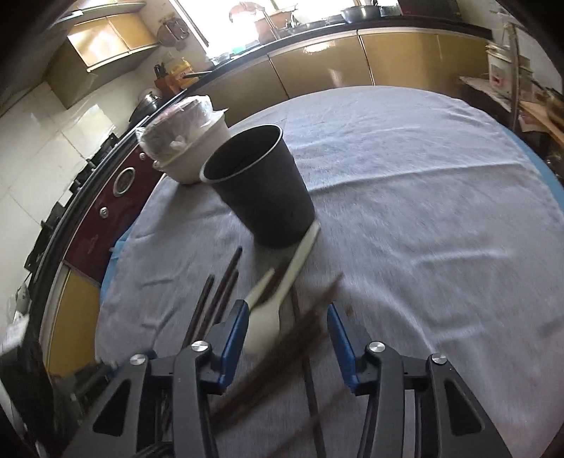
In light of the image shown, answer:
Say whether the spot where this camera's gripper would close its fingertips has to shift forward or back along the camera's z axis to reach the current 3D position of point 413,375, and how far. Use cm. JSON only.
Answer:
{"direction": "back", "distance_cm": 6.5}

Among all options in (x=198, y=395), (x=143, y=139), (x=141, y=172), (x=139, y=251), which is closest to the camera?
(x=198, y=395)

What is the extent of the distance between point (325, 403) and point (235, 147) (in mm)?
241

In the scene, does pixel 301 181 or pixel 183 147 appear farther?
pixel 183 147

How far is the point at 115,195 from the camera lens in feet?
1.492

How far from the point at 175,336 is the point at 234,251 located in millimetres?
128

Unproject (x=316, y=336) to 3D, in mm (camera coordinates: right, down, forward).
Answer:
(25, 70, 162)

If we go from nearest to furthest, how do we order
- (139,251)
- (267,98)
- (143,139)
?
(143,139)
(139,251)
(267,98)

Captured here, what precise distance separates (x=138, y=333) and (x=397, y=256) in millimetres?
344

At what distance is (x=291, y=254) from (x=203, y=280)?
0.373ft

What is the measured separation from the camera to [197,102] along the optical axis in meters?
0.314

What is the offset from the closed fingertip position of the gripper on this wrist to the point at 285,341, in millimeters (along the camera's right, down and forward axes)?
(-1, 41, 39)

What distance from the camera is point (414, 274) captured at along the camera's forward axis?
0.513 feet

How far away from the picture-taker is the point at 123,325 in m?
0.272

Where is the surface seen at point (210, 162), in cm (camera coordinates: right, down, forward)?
(-7.2, -8.2, 18.9)

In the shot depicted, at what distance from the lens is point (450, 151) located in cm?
20.0

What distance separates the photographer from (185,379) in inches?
2.31

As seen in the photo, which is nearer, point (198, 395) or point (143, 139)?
point (198, 395)

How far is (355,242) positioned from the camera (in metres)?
0.195

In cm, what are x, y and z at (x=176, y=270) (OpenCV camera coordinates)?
(-15.6, 3.1, 27.9)

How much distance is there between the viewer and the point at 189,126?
12.25 inches

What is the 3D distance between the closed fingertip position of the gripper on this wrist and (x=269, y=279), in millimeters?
82

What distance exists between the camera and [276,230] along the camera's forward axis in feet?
0.668

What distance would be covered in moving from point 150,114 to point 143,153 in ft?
2.555

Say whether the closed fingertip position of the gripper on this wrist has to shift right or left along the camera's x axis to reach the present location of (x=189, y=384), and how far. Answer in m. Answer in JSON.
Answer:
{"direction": "left", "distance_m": 0.033}

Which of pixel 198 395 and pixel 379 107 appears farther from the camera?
pixel 379 107

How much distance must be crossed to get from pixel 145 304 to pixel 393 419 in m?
0.339
